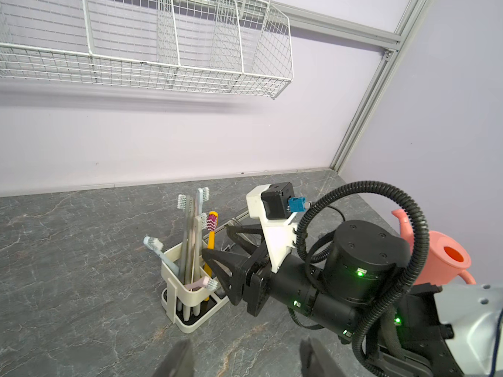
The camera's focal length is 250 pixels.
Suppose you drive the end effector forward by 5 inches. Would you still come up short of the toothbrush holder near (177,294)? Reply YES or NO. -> YES
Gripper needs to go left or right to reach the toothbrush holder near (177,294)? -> left
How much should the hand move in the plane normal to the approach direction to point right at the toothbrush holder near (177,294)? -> 3.6 inches to the left and 6.6 inches down
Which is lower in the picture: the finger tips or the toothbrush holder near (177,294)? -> the finger tips
